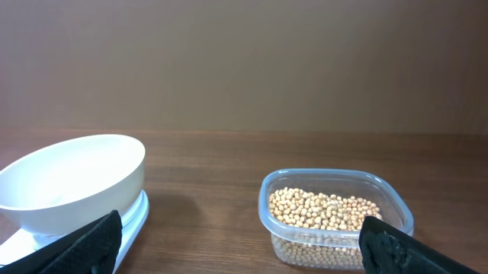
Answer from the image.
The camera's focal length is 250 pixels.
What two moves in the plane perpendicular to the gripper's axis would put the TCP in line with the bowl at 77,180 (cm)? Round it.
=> 24cm left, 14cm down
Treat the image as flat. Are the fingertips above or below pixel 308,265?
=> above
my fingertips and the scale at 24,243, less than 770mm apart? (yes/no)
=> yes
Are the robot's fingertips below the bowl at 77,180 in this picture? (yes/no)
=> yes
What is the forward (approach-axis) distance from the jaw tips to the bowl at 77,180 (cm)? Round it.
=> about 23cm
